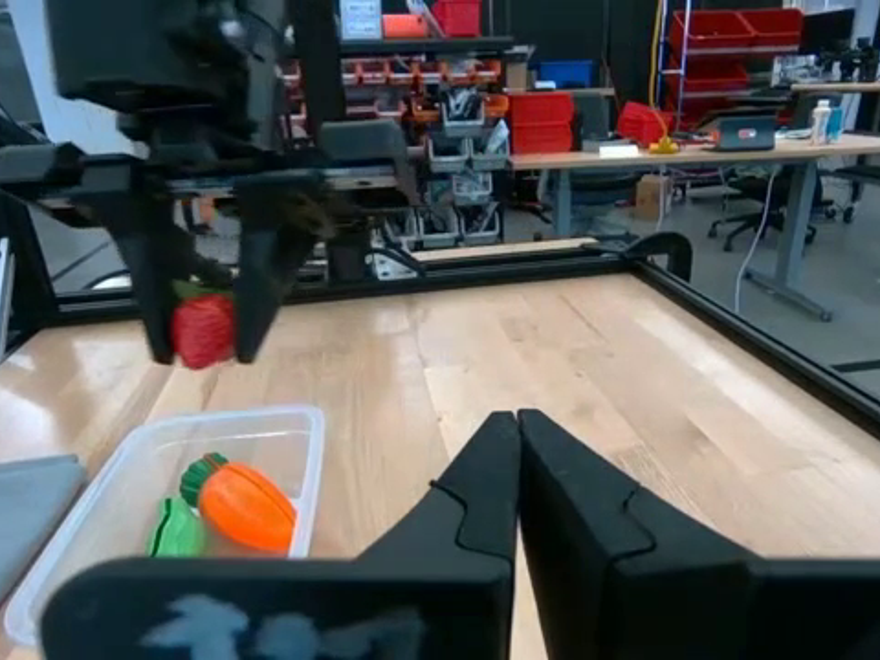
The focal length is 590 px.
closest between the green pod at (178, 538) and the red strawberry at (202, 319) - the red strawberry
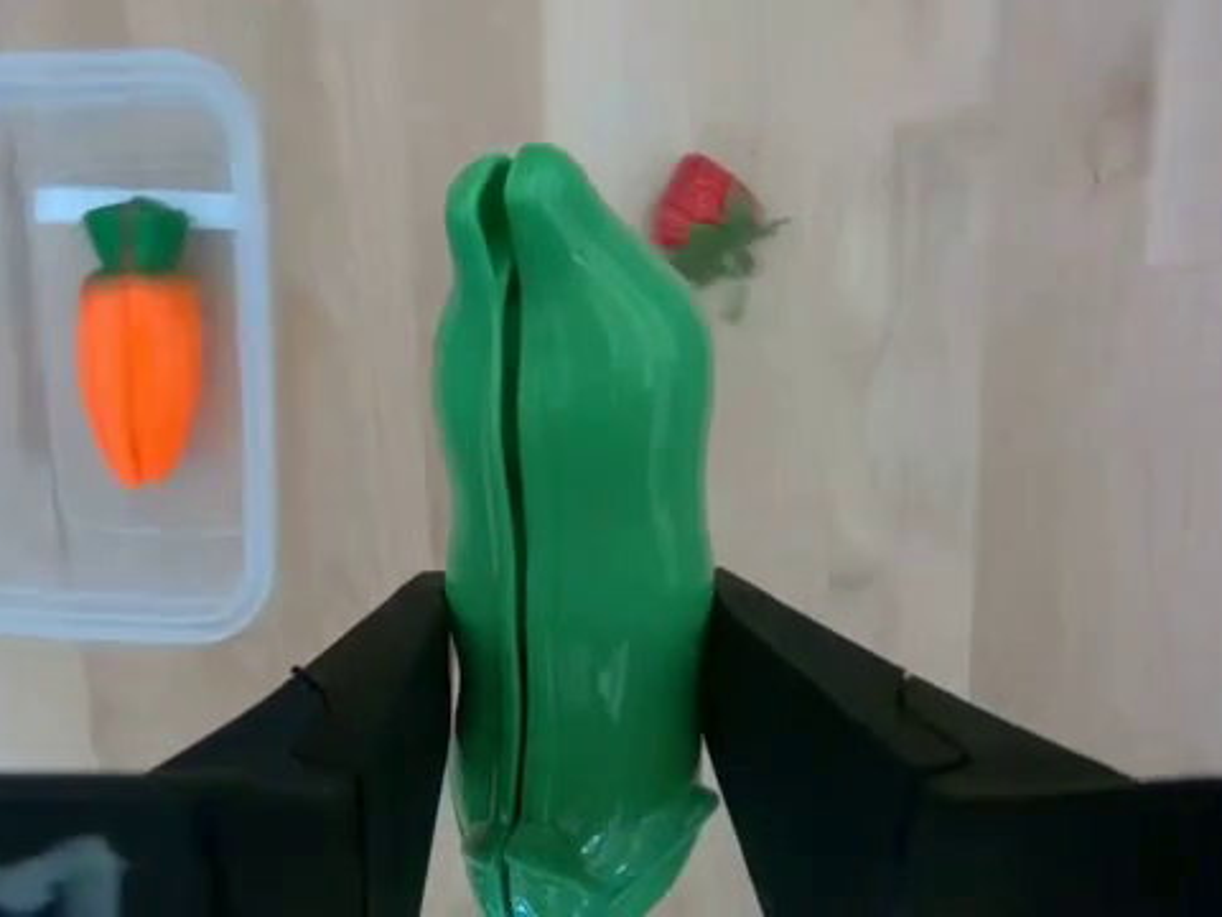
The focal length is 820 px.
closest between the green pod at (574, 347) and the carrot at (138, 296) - the green pod
